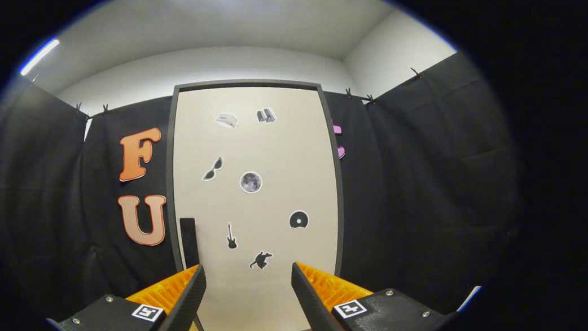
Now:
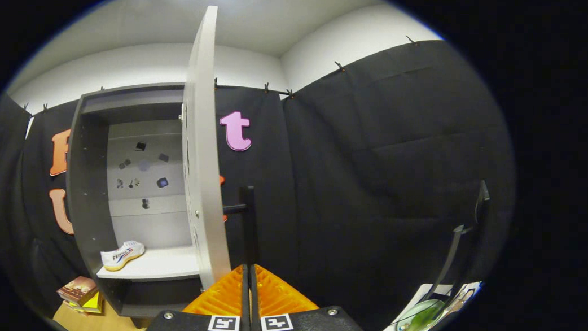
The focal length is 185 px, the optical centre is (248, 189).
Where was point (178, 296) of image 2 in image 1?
hidden
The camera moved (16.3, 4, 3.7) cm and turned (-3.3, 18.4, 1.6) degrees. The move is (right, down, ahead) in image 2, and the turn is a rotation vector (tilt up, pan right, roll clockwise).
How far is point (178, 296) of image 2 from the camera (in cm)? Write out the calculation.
Same point in image 1: hidden, so can't triangulate
Depth: about 54.4 cm
